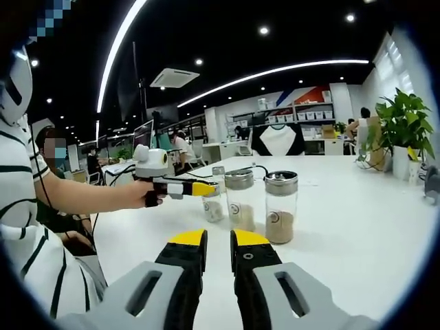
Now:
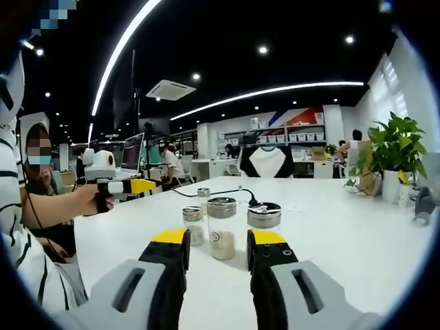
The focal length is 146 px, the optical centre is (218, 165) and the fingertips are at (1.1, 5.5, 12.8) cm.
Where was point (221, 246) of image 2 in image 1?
[241, 219]
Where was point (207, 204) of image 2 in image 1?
[225, 178]
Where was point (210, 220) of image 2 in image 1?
[228, 192]
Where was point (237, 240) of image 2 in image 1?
[256, 213]
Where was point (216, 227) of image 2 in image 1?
[235, 199]
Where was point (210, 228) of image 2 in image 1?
[229, 201]
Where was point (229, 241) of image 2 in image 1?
[248, 214]
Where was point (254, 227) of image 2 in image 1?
[272, 194]
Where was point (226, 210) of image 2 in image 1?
[244, 180]
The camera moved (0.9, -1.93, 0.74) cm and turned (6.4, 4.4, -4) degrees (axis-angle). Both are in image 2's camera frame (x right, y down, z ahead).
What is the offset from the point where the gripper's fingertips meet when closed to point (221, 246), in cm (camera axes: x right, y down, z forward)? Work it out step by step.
In image 1: (241, 219)
Lens distortion: too large to triangulate
Depth by eye: about 24.1 cm
Right of the camera: about 0.6 cm
Down from the camera: about 15.2 cm
From the fingertips = (right, down, depth) - fingertips = (0.6, 15.2, 24.1) - (1.1, 5.5, 12.8) = (-0.5, 9.7, 11.3) cm
Between the fingers? no
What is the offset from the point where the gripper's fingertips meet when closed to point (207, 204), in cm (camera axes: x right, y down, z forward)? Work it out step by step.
In image 1: (225, 178)
Lens distortion: too large to triangulate
Depth by eye: about 25.4 cm
Right of the camera: about -1.8 cm
Down from the camera: about 7.1 cm
From the fingertips = (right, down, depth) - fingertips = (-1.8, 7.1, 25.4) - (1.1, 5.5, 12.8) = (-2.9, 1.6, 12.6) cm
Between the fingers? no
